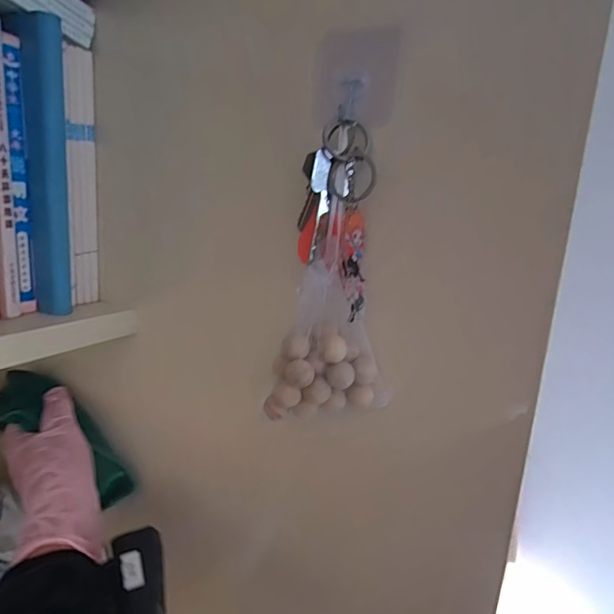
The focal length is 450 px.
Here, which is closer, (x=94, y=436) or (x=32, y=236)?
(x=32, y=236)

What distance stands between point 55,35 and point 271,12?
0.224 metres

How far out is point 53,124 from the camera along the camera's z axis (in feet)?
1.096

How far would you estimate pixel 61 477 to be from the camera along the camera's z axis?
362 mm

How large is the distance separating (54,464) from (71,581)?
10.3cm

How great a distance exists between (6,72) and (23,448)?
0.979 feet

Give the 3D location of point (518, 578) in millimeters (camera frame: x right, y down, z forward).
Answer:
(441, 566, 939)

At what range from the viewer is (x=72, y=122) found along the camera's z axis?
0.371m

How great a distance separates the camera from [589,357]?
3.132 ft

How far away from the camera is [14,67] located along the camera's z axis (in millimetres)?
322

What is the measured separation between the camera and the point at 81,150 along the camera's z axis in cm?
38.1

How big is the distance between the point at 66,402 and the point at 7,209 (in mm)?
189

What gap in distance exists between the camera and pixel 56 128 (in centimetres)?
33.6

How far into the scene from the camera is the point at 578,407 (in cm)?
93.9

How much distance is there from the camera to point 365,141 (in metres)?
0.277

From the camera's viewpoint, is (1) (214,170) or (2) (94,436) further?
(1) (214,170)

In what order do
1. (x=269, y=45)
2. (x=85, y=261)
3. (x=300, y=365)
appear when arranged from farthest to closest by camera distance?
(x=269, y=45)
(x=85, y=261)
(x=300, y=365)

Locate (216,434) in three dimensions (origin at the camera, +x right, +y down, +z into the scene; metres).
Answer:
(-0.116, 0.164, 0.577)

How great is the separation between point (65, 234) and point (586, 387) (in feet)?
3.292

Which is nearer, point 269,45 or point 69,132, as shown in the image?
point 69,132

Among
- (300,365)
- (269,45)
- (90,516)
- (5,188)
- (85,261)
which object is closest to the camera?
(300,365)

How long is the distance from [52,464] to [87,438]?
1.65 inches

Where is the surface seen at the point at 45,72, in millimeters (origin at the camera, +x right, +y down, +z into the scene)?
(-188, -169, 324)
